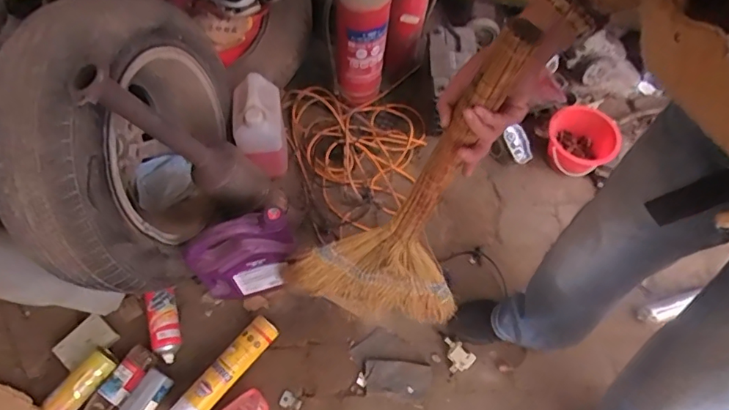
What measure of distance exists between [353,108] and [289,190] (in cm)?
30.1

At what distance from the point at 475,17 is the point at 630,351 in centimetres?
102.6

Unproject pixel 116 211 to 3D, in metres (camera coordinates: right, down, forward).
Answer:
(-0.430, 0.011, 0.884)

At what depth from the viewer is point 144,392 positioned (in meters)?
1.041

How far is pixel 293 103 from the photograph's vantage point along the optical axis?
1.464 metres

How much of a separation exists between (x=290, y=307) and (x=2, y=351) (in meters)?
0.617

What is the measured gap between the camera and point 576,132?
1.412 m

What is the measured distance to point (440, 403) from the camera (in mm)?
1149

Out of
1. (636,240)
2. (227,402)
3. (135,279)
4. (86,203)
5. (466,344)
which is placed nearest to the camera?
(636,240)

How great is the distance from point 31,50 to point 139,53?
0.562 ft

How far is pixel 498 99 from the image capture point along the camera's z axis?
531mm

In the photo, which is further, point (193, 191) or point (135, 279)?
point (193, 191)

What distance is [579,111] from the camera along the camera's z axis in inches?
55.00

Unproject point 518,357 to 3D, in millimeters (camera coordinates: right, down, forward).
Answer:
(364, 363, 1205)

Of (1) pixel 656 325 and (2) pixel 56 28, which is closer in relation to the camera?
(2) pixel 56 28

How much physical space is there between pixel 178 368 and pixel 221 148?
49.3cm

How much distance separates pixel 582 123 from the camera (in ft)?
4.632

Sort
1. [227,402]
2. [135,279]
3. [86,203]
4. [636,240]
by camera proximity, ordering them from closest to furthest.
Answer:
[636,240] < [86,203] < [135,279] < [227,402]

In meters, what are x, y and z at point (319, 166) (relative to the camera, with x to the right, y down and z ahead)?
(-0.122, -0.105, 1.380)

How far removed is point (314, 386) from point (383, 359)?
16.9cm

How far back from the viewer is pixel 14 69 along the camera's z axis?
31.24 inches

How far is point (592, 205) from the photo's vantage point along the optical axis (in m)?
0.746

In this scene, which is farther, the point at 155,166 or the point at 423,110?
the point at 423,110
